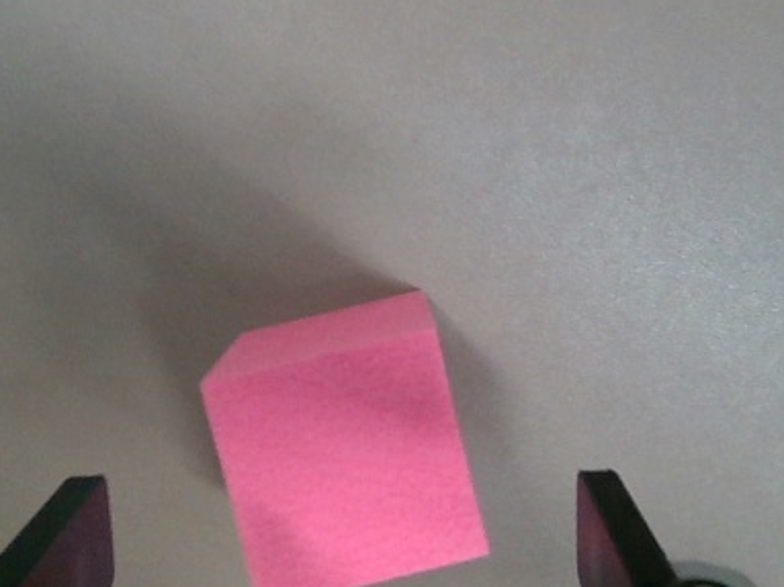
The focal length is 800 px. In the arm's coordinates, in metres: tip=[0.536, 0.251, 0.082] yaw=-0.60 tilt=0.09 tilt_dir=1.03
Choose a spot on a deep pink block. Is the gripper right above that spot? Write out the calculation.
Deep pink block: pixel (332, 416)
Spot straight below the gripper: (352, 438)
Offset right in the image ≈ -0.005 m
Offset up in the image ≈ 0.005 m
Image right, in the arm's axes = (cos(yaw), sin(yaw)) = (cos(-0.60), sin(-0.60)) = (0.825, -0.565)
Image up, in the arm's axes = (-sin(yaw), cos(yaw)) = (0.565, 0.825)
Move = offset right * image right + offset up * image up = -0.005 * (0.825, -0.565) + 0.005 * (0.565, 0.825) = (-0.001, 0.007) m
New position = tip + move = (0.536, 0.251) + (-0.001, 0.007) = (0.535, 0.258) m
Distance to move = sqrt((-0.001)^2 + 0.007^2) = 0.007 m
Lined up (within 0.02 m)? 0.007 < 0.02, so yes
